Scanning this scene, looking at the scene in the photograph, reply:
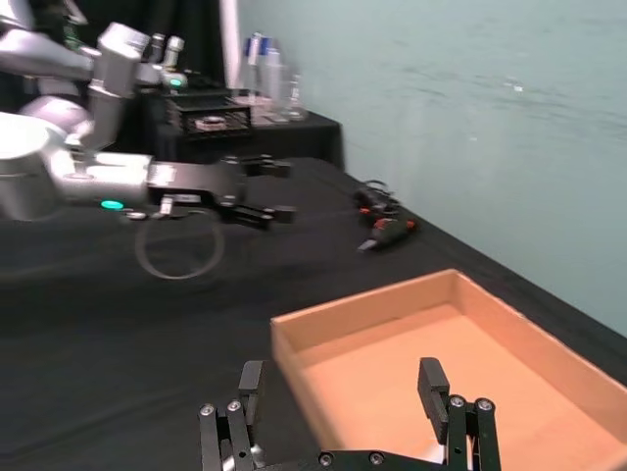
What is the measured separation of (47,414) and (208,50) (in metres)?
2.350

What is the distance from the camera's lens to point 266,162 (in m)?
0.451

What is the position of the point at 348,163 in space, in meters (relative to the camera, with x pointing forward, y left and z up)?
(1.380, -0.127, 0.261)

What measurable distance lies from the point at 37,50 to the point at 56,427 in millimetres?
1113

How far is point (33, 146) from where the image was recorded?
355mm

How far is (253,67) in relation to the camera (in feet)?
5.321

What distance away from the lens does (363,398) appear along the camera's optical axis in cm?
30.5

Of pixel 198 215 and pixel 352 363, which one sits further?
pixel 198 215

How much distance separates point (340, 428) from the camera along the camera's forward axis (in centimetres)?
28.1

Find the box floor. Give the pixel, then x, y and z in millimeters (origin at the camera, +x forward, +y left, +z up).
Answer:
(440,343), at (363, -120, -101)

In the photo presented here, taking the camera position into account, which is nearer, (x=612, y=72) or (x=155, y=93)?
(x=612, y=72)

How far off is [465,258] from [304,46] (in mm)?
1320

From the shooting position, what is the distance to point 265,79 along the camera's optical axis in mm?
1386

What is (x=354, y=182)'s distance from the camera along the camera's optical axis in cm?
75.7

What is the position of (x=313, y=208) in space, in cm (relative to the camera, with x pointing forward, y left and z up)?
(64.2, -0.2, 4.6)

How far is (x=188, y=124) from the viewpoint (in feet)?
3.605

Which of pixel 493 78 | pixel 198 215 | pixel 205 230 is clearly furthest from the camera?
pixel 493 78

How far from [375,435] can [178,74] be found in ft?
4.342
